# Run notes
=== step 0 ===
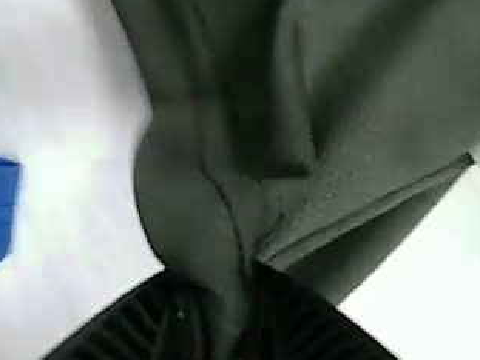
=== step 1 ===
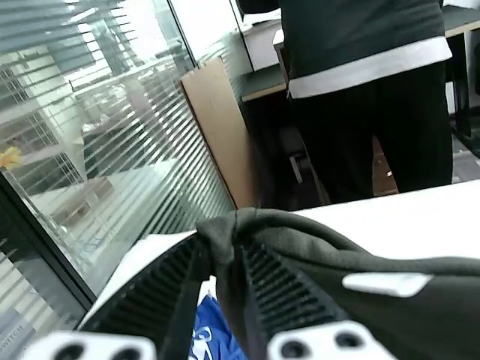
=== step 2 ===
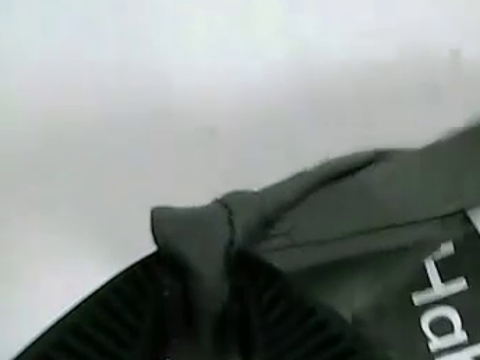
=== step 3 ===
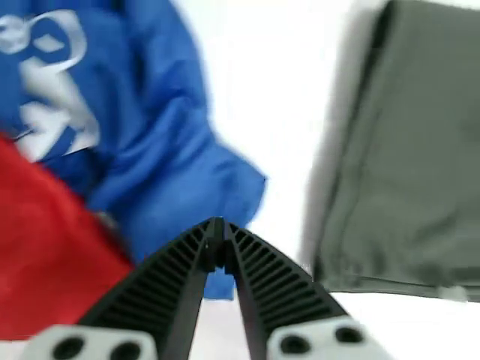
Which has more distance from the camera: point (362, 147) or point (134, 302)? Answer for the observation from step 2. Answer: Point (362, 147)
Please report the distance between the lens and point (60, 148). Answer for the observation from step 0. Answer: 18.7 cm
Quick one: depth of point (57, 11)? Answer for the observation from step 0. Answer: 17.1 cm
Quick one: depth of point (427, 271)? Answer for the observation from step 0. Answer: 20.0 cm
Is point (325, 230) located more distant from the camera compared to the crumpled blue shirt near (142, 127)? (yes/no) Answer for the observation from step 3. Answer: Yes
